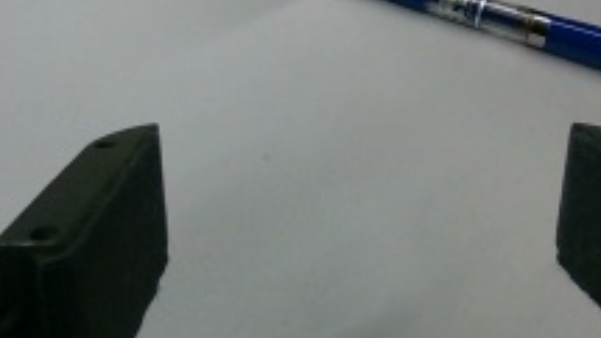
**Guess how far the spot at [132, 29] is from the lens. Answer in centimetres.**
roughly 22.8 centimetres

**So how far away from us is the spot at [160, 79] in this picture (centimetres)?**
roughly 21.0 centimetres

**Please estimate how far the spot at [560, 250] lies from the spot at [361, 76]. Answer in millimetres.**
roughly 113 millimetres

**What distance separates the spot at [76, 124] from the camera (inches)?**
roughly 7.9 inches

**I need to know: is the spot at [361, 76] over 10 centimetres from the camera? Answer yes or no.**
yes

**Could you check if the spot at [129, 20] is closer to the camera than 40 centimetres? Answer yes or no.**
yes

